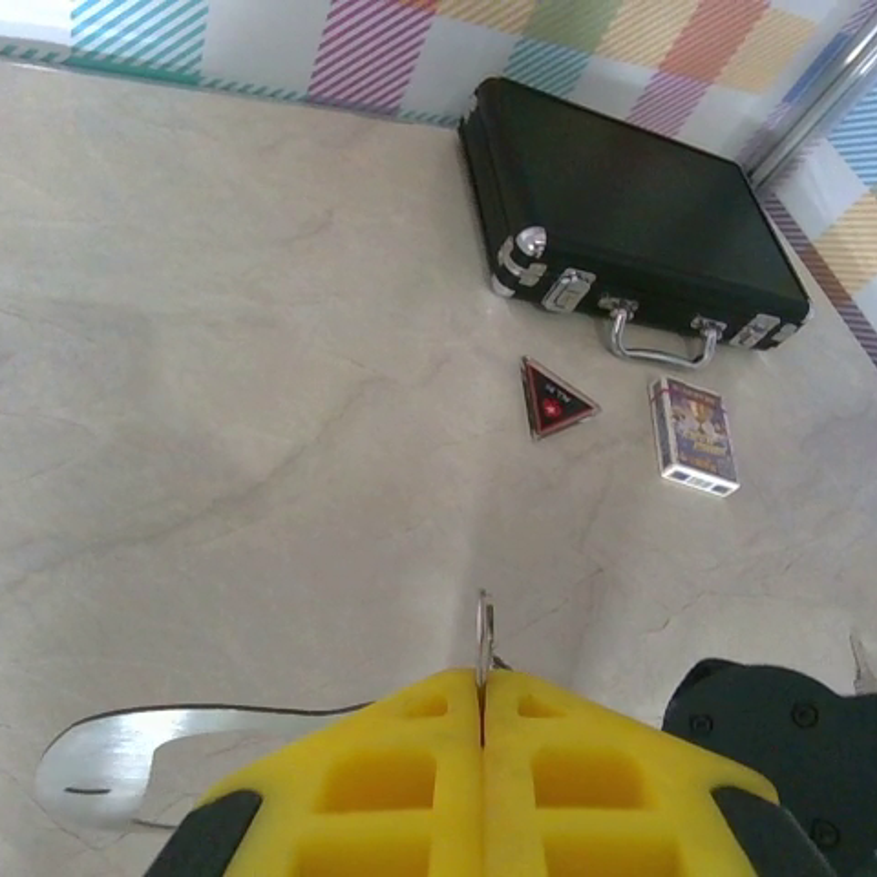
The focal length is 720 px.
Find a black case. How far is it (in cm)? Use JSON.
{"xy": [605, 214], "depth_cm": 55.1}
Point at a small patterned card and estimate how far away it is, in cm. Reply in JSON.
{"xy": [691, 428], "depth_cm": 53.9}
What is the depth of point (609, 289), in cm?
55.0
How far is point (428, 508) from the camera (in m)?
0.422
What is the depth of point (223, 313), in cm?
43.3
